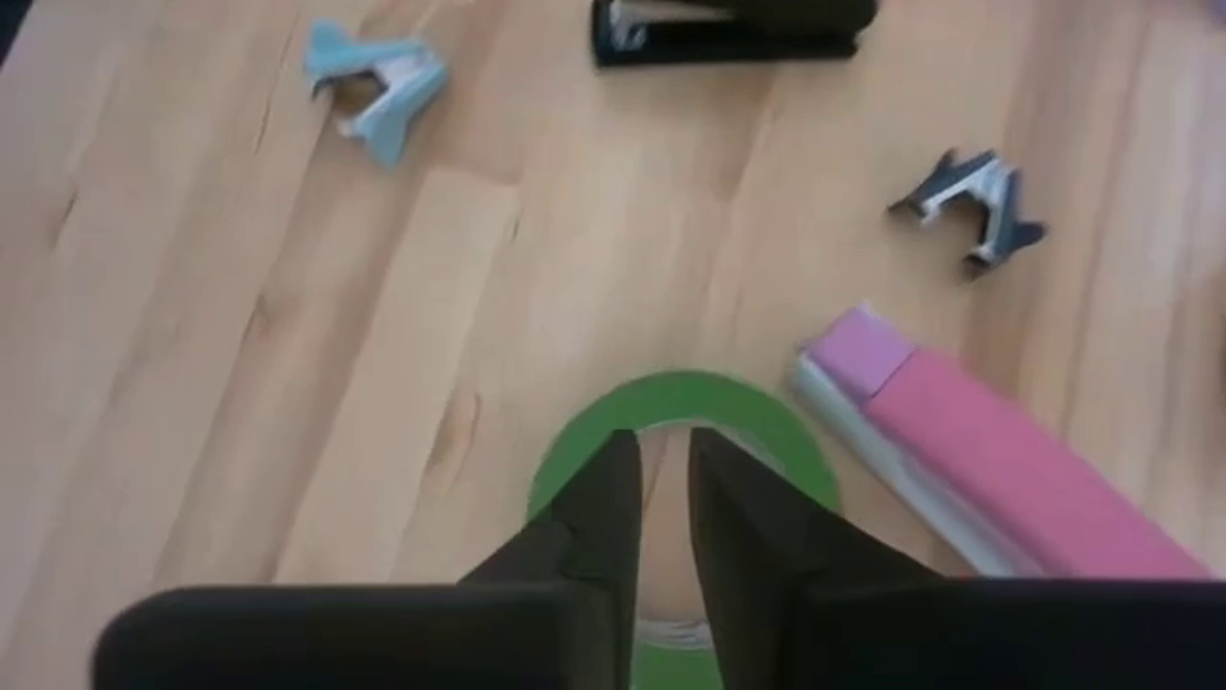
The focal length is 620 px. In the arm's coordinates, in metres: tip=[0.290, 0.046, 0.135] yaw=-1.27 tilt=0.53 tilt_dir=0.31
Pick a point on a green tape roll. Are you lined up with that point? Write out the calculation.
Green tape roll: at (700, 399)
Spot straight below the gripper: (634, 455)
Offset right in the image: about 0.024 m
Offset up in the image: about 0.022 m
Image right, in the arm's axes = (cos(yaw), sin(yaw)) = (cos(-1.27), sin(-1.27)) = (0.296, -0.955)
Image up, in the arm's axes = (-sin(yaw), cos(yaw)) = (0.955, 0.296)
Move = offset right * image right + offset up * image up = 0.024 * (0.296, -0.955) + 0.022 * (0.955, 0.296) = (0.028, -0.016) m
Target = tip + move = (0.290, 0.046) + (0.028, -0.016) = (0.318, 0.030) m
Length of the move = sqrt(0.028^2 + (-0.016)^2) = 0.032 m
Lined up (within 0.02 m)? 0.032 >= 0.02, so no
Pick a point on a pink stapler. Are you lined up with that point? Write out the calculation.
Pink stapler: at (1010, 497)
Spot straight below the gripper: (634, 455)
Offset right in the image: about 0.116 m
Offset up in the image: about -0.012 m
Image right, in the arm's axes = (cos(yaw), sin(yaw)) = (cos(-1.27), sin(-1.27)) = (0.296, -0.955)
Image up, in the arm's axes = (-sin(yaw), cos(yaw)) = (0.955, 0.296)
Move = offset right * image right + offset up * image up = 0.116 * (0.296, -0.955) + (-0.012) * (0.955, 0.296) = (0.023, -0.114) m
Target = tip + move = (0.290, 0.046) + (0.023, -0.114) = (0.313, -0.068) m
Length of the move = sqrt(0.023^2 + (-0.114)^2) = 0.116 m
Lined up (within 0.02 m)? 0.116 >= 0.02, so no
